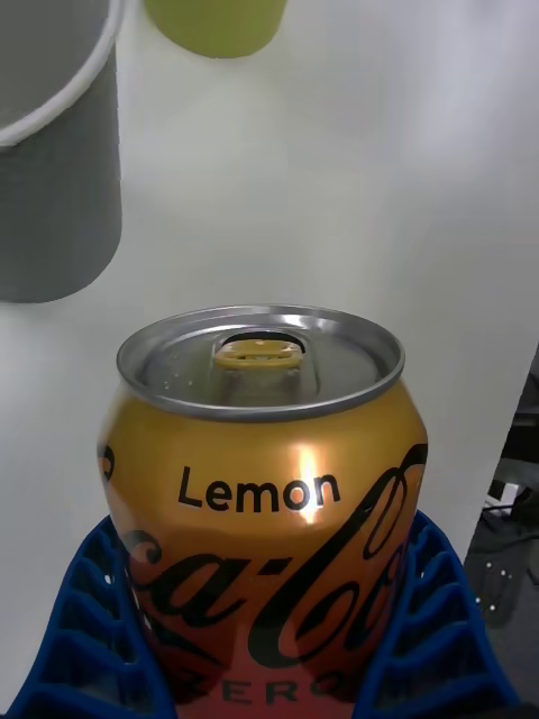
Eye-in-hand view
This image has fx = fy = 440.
> What's the range from the camera to the point at (33, 191)?
Approximately 23.4 centimetres.
> Report the depth difference of the point at (481, 462) with respect to the point at (70, 244).
Approximately 14.2 centimetres.
> How far is the point at (500, 142) from me, looking through this camera?
Approximately 54.9 centimetres.
